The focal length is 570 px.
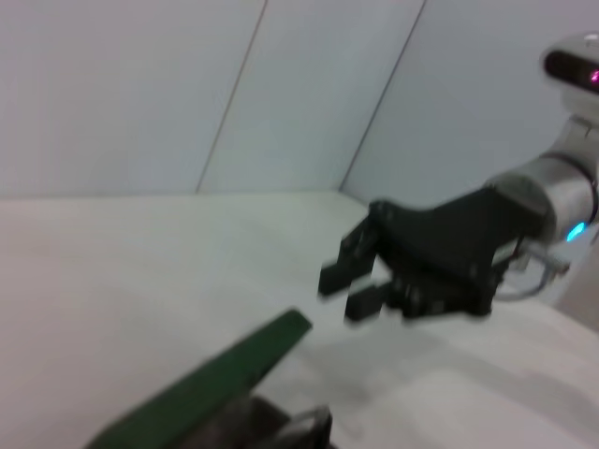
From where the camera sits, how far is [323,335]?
1.582ft

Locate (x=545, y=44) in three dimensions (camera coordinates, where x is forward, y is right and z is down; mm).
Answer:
(822, 359, -262)

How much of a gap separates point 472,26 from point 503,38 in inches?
2.01

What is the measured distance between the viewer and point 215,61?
585 mm

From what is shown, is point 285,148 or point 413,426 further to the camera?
point 285,148

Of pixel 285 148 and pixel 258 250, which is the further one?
pixel 285 148

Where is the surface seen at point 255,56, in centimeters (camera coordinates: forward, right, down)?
(63.1, -4.2, -18.9)

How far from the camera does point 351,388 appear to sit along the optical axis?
1.386 feet

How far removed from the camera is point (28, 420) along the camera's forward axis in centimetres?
28.0

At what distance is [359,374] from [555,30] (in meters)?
0.63

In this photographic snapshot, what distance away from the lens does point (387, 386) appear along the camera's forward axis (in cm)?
44.7

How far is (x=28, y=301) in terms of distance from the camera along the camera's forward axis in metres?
0.37

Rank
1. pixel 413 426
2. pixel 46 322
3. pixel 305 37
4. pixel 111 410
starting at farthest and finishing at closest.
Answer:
pixel 305 37 > pixel 413 426 > pixel 46 322 > pixel 111 410

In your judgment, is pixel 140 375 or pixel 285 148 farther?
pixel 285 148

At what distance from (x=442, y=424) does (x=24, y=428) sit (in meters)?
0.29

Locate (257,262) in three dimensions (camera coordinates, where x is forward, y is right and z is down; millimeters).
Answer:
(569, -36, 35)

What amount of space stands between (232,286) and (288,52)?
32.0 cm

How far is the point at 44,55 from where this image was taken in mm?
433

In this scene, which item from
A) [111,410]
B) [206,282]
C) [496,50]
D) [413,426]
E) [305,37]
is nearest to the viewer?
[111,410]

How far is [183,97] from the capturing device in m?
0.57

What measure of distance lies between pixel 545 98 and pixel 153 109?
1.877ft

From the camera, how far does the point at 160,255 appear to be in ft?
1.63

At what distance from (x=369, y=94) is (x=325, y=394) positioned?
2.011 ft
